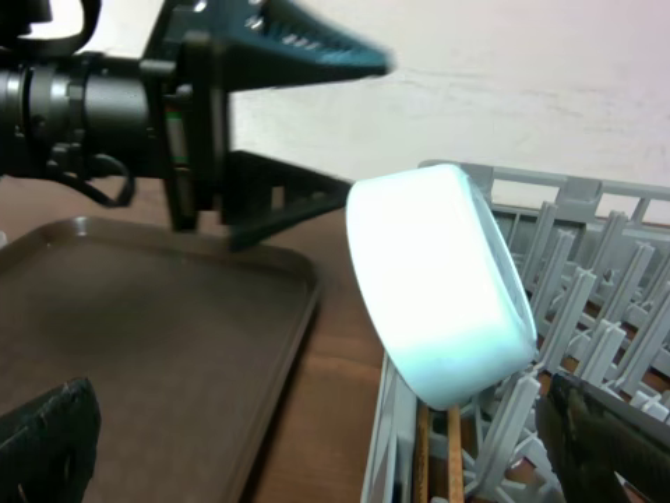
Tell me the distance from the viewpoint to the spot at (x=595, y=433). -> 7.6 cm.
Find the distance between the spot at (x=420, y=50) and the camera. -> I'd say 52.7 cm.
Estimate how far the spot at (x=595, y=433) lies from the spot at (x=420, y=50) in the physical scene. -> About 52.4 cm, straight-line.
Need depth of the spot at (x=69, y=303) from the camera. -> Maybe 36.5 cm.
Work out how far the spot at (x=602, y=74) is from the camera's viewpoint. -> I'd estimate 51.5 cm.
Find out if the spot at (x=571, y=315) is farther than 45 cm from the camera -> no
